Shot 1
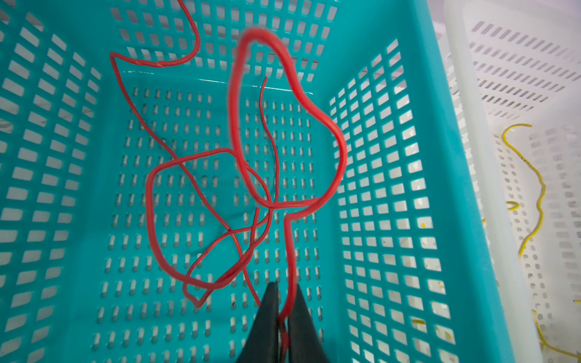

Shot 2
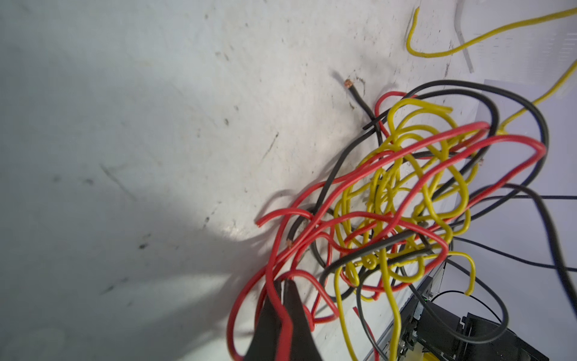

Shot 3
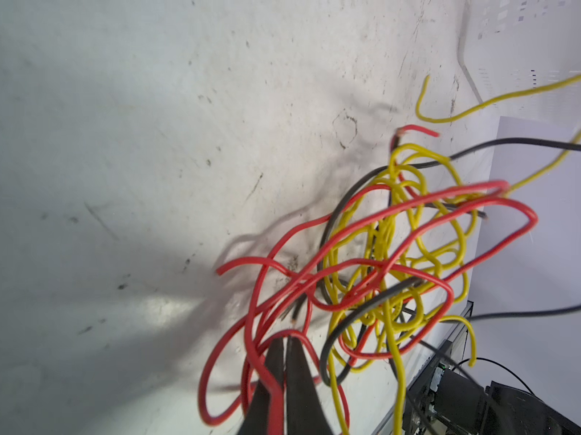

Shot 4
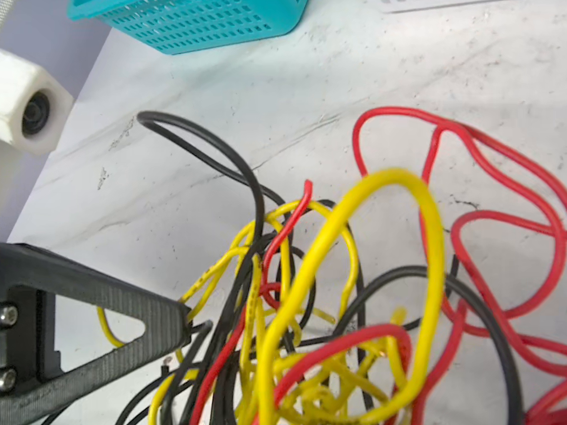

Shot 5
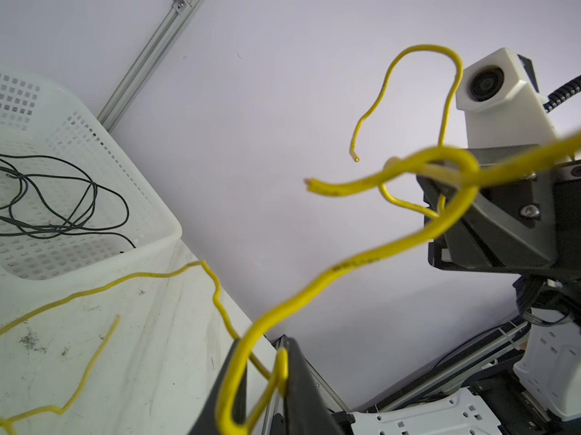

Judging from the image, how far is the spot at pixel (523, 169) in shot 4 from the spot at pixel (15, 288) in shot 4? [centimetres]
Somewhere around 23.6 cm.
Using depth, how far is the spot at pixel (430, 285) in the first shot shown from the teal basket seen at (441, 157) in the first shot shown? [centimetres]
The distance is about 6.6 cm.
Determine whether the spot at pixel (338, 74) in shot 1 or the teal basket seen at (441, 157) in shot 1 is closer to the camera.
It looks like the teal basket seen at (441, 157) in shot 1 is nearer.
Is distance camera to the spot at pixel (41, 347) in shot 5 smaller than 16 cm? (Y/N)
N
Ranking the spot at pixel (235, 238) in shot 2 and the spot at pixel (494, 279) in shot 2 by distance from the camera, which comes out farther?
My answer is the spot at pixel (494, 279) in shot 2.
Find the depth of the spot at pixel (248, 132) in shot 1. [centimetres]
Depth: 19.9 cm.
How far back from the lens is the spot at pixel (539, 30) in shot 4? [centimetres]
23.8 cm from the camera.
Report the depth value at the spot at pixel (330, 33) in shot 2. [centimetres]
10.0 cm from the camera.
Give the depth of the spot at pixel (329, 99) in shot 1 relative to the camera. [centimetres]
Close to 20.7 cm.
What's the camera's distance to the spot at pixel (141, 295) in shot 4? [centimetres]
Its depth is about 14.5 cm.
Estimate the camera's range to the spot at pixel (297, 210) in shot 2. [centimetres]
I'd estimate 10.0 cm.
